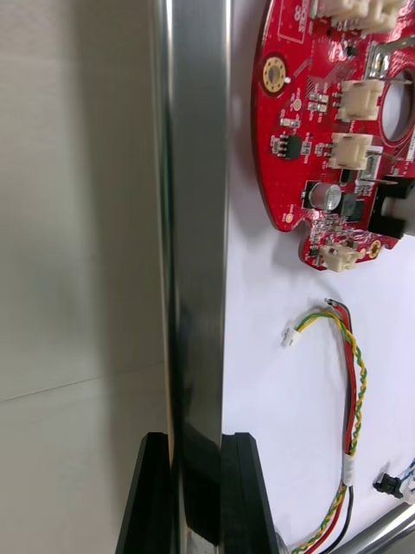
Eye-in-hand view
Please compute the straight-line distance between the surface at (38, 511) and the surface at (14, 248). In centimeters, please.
That's roughly 10.7 cm.
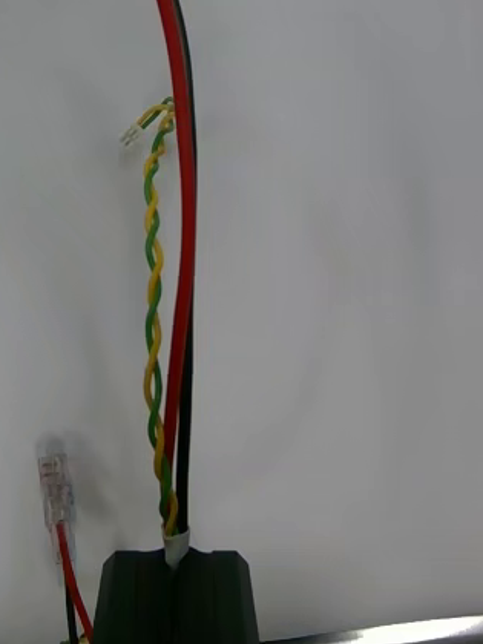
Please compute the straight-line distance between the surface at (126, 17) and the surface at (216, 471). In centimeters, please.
That's roughly 11.4 cm.
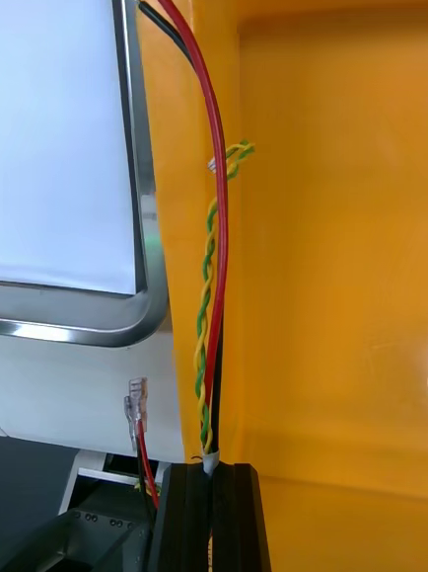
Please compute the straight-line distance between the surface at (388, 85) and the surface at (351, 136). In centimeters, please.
That's roughly 2.3 cm.
